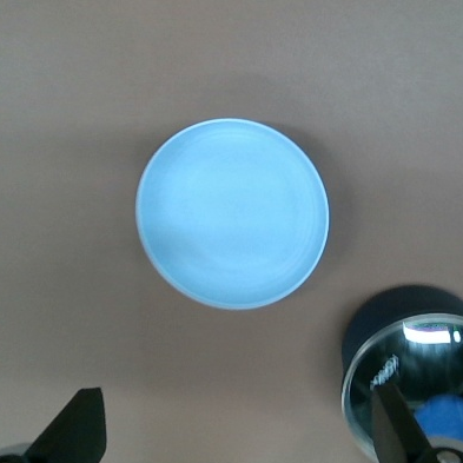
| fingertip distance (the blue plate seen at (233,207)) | 33 cm |
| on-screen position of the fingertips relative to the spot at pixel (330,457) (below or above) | above |
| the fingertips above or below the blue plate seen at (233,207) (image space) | below |
